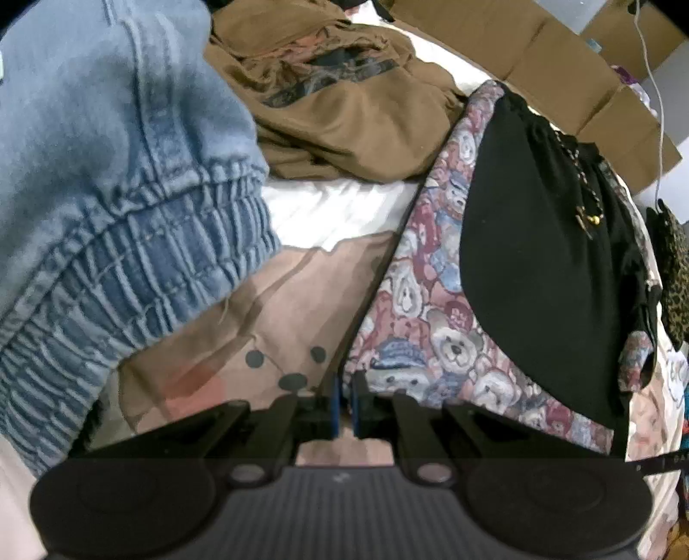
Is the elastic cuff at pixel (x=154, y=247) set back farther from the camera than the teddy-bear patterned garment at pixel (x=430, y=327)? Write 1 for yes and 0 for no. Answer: 0
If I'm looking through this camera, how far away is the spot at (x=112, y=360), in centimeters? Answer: 8.8 centimeters
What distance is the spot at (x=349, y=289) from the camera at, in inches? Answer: 8.6 inches
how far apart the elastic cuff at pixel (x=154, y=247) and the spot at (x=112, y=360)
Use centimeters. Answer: 4.3 centimeters
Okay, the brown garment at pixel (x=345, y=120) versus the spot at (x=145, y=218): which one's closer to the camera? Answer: The spot at (x=145, y=218)
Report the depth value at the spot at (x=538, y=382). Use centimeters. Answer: 23.4 centimeters
